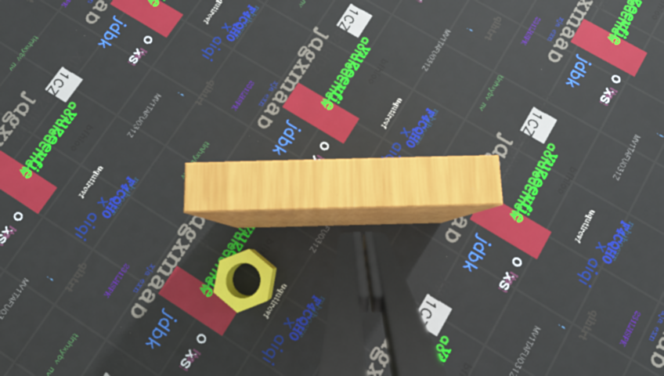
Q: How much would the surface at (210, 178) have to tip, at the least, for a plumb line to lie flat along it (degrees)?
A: 90 degrees
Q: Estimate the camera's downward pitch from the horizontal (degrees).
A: 81 degrees
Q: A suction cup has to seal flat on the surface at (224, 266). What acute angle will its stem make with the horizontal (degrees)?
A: 89 degrees
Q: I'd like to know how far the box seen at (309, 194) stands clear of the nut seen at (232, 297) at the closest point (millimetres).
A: 17 millimetres
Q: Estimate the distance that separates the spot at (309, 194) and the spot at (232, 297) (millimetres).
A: 129 millimetres
